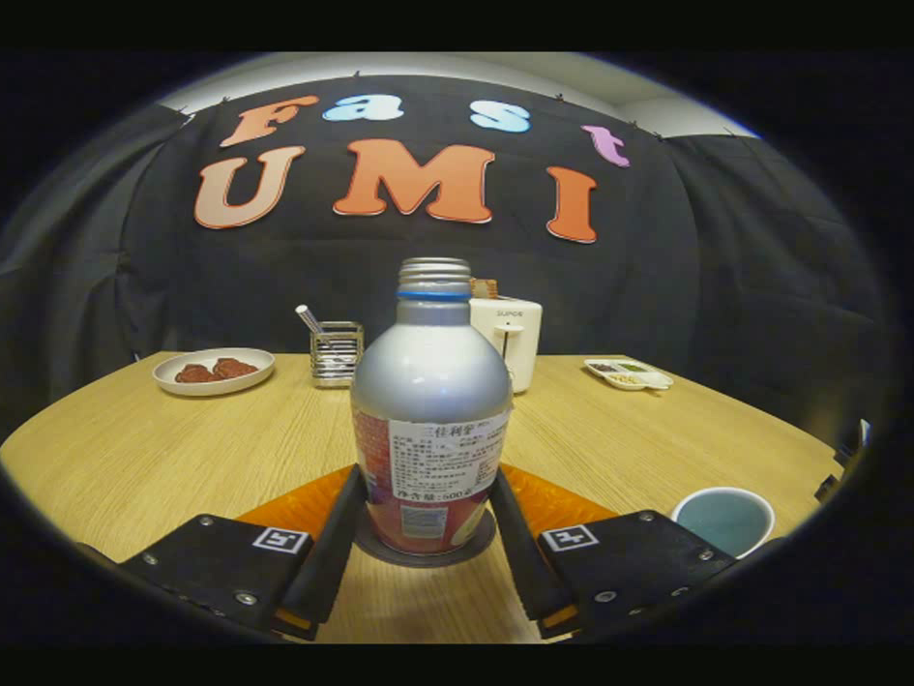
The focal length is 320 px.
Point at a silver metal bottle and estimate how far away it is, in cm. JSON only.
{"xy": [432, 378], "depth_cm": 9.8}
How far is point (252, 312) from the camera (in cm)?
69.2
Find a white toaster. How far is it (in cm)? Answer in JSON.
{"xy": [514, 320], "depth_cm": 40.4}
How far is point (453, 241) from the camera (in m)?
0.666
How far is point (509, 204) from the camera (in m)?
0.634
